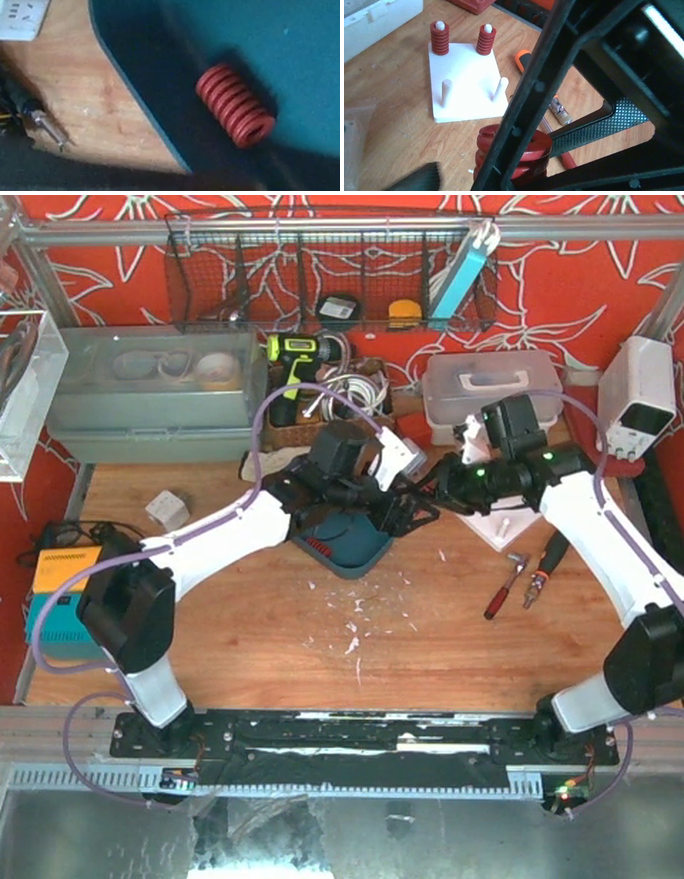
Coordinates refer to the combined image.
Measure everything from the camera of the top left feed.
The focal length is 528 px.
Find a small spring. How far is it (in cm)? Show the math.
Pixel: (232, 105)
Opposite edges: (206, 72), (264, 140)
Size in the image = sqrt((264 - 206)^2 + (140 - 72)^2) = 89 px
Physical size: about 5.9 cm
Distance from the camera = focal length * physical size / size in the image = 528 * 5.9 / 89 = 35.0 cm
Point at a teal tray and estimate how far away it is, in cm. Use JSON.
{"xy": [337, 2], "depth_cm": 30.7}
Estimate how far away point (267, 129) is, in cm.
34.1
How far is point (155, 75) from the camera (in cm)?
36.1
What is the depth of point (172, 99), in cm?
35.0
